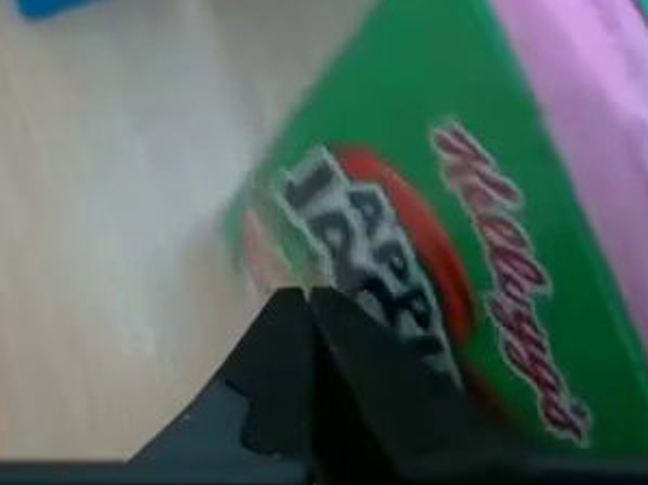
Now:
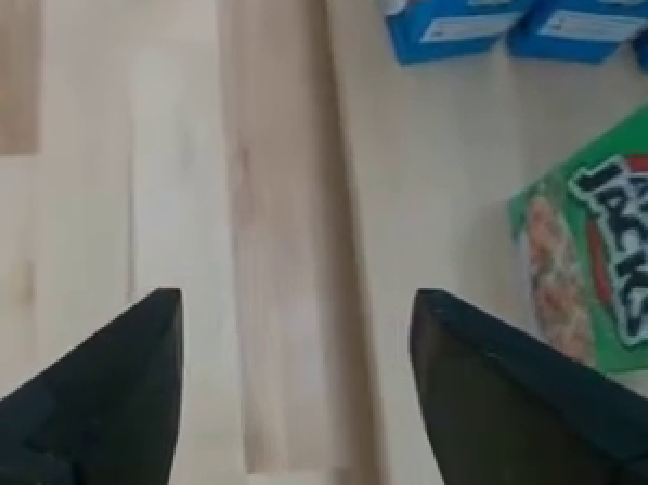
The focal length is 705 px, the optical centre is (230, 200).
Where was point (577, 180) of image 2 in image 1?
[282, 189]
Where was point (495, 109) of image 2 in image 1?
[193, 64]
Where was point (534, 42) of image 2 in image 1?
out of view
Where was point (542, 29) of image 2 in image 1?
out of view
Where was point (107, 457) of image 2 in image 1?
on the gripper
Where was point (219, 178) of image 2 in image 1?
out of view
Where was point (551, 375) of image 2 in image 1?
on the gripper
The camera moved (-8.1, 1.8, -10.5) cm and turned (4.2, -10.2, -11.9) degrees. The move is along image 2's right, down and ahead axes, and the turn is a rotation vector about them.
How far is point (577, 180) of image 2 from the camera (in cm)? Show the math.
Match in image 1: (282, 189)
Lens distortion: small
With the camera's turn undone = (282, 189) rotated by (-4.2, 10.2, 11.9) degrees = (406, 266)
Disparity in x = 406 - 577 = -171 px
Pixels from centre = 406 - 230 = 176 px
Depth = (focal length * move right - pixels from centre * move ahead) / disparity = (705 * (-8.1) - 176 * (-10.5)) / (-171) = (-5710.5 - (-1848)) / (-171) = -3862.5 / (-171) = 22.6 cm
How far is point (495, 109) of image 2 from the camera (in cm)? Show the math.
Match in image 1: (193, 64)
Lens distortion: small
With the camera's turn undone = (193, 64) rotated by (-4.2, 10.2, 11.9) degrees = (341, 124)
Disparity in x = 341 - 495 = -154 px
Pixels from centre = 341 - 230 = 111 px
Depth = (focal length * move right - pixels from centre * move ahead) / disparity = (705 * (-8.1) - 111 * (-10.5)) / (-154) = (-5710.5 - (-1165.5)) / (-154) = -4545 / (-154) = 29.5 cm
